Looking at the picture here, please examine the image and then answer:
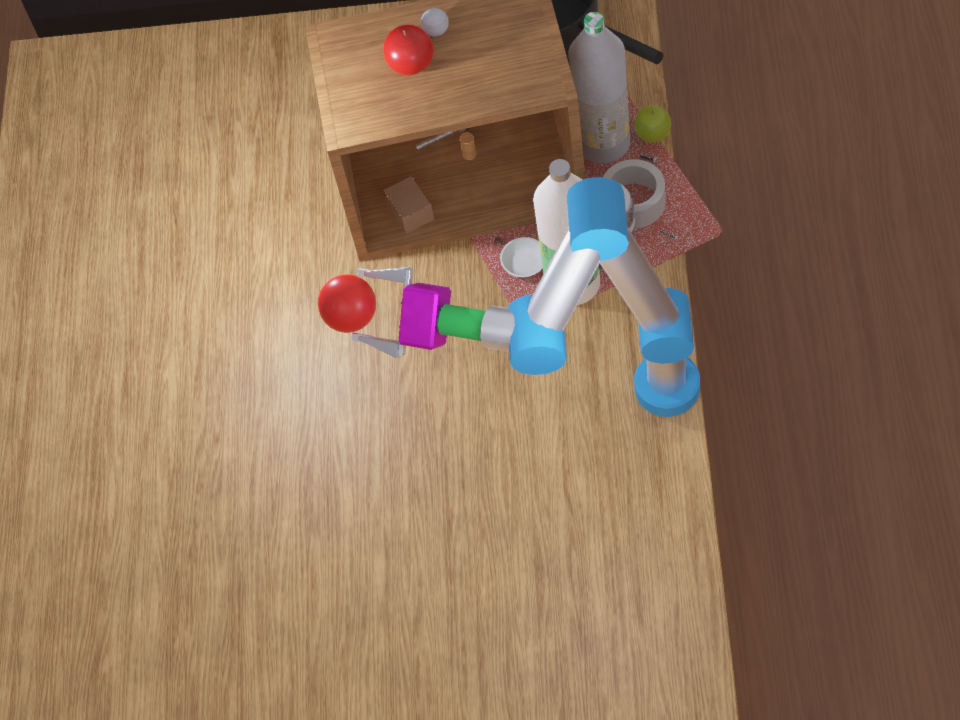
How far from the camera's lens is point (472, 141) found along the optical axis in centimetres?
308.1

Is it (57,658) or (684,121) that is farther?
(684,121)

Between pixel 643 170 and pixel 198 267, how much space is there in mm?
745

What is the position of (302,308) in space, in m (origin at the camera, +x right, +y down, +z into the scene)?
(-0.286, -0.083, 3.028)

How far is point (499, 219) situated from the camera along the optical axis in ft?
10.012

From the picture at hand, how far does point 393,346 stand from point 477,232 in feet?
1.609

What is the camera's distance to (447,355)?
2955 mm

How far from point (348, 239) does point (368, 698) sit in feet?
2.601

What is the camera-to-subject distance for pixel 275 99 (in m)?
3.249

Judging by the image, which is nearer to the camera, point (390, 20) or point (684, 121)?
point (390, 20)

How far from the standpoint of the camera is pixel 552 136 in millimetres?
3124

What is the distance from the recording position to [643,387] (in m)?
2.850

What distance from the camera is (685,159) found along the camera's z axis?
12.814ft

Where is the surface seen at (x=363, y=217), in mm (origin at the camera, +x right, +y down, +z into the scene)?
(-191, -234, 3082)

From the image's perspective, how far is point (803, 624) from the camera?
337.1cm

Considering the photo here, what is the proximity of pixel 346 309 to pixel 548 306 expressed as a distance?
0.964 feet

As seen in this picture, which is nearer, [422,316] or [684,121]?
[422,316]

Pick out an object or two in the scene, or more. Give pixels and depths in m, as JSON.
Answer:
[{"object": "bowl", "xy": [522, 257], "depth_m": 3.025}]
